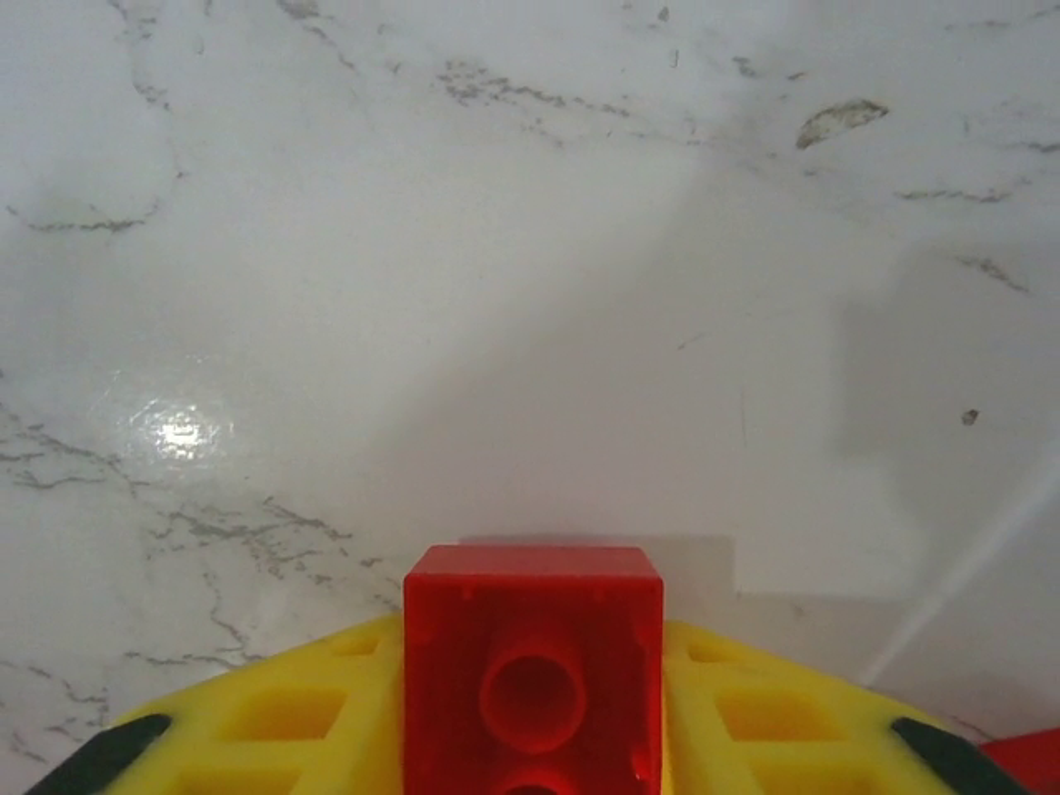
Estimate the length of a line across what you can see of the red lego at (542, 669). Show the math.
Physical span ≈ 3.1 cm
Opposite edges: (404, 669), (660, 669)
Span in the image = 660 − 404 = 256 px
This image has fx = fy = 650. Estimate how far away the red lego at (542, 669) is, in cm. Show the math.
Depth = focal length × physical span ÷ span in the image = 650 × 3.1 ÷ 256 = 7.9 cm
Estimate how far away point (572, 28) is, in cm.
10.3
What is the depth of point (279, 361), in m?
0.104
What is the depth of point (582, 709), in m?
0.075
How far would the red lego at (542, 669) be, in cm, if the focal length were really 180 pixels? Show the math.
Depth = focal length × physical span ÷ span in the image = 180 × 3.1 ÷ 256 = 2.2 cm
